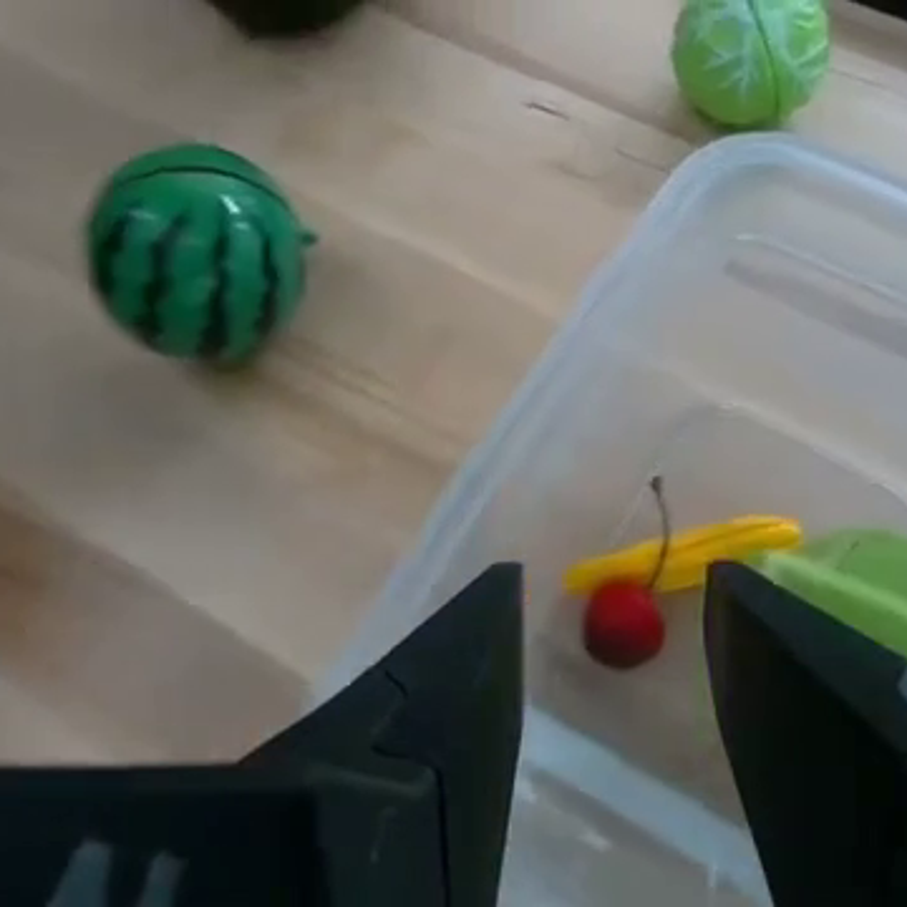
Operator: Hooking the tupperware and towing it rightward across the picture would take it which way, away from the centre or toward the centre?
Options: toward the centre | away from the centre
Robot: away from the centre
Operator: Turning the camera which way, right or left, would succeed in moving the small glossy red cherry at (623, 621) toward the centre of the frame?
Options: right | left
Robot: right
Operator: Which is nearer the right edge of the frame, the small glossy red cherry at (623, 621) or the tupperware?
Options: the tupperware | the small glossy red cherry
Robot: the tupperware
